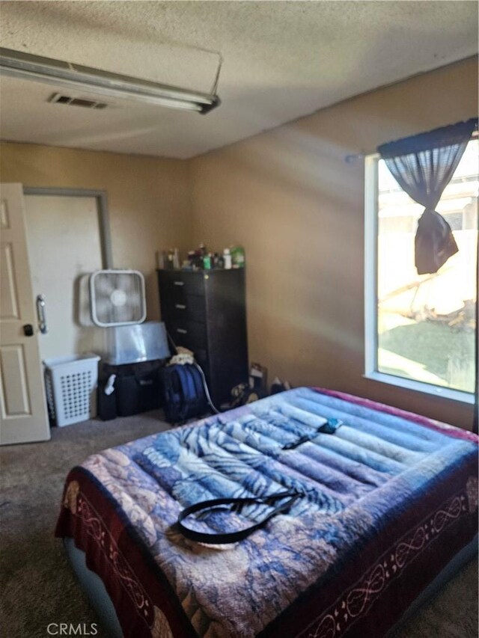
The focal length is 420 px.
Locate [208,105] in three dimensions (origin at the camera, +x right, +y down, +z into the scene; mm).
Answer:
(-177, -1216, 2412)

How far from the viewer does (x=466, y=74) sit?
7.41 ft

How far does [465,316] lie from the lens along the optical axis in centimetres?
248

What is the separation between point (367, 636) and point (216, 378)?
2572 millimetres

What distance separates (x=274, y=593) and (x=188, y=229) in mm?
3830

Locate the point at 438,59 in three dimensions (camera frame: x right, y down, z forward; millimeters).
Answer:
(1059, -1385, 2256)

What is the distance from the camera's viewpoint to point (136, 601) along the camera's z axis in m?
1.41

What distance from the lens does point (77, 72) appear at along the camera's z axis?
1.86 meters

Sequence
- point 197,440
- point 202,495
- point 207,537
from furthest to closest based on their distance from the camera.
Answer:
point 197,440
point 202,495
point 207,537

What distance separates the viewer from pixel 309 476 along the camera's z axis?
1929mm

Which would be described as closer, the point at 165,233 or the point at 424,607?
the point at 424,607

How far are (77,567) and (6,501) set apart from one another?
0.94m

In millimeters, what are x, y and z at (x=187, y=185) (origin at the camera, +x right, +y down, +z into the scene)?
(-558, -1428, 4535)

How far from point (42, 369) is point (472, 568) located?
313 centimetres

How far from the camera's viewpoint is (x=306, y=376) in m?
3.47

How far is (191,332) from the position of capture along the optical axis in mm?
3965

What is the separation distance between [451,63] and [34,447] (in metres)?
3.77

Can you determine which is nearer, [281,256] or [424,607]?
[424,607]

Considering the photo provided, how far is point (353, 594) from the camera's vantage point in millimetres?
1407

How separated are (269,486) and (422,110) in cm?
224

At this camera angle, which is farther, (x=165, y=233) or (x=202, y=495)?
(x=165, y=233)

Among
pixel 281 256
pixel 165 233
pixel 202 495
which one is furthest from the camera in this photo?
pixel 165 233

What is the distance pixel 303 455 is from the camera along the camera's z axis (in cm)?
211
